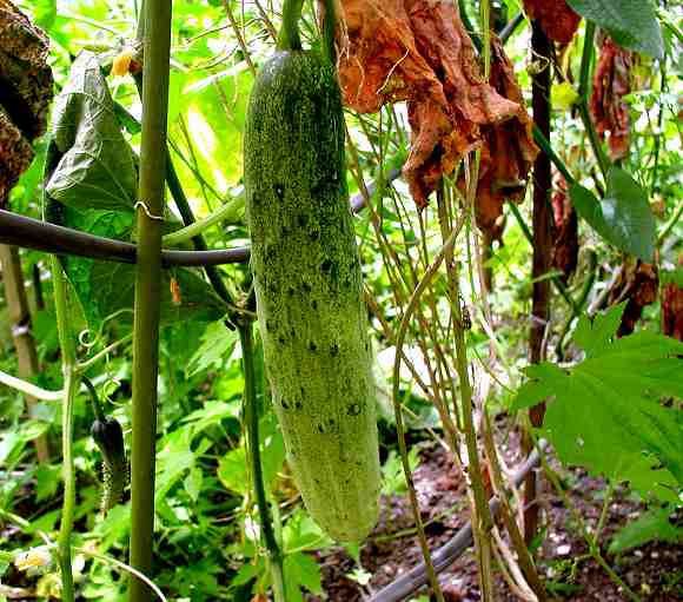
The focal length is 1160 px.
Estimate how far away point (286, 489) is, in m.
1.279
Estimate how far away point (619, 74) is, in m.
0.984
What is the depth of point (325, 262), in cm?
54.6
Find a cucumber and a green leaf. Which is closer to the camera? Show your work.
Cucumber: at (311, 290), depth: about 54.4 cm
Green leaf: at (91, 144), depth: about 61.8 cm
Compare the depths: 54.4 < 61.8
Closer to the camera: cucumber
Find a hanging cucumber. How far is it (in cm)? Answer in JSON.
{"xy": [110, 452], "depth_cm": 64.7}
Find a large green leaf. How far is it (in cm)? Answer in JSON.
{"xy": [107, 203], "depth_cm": 62.2}
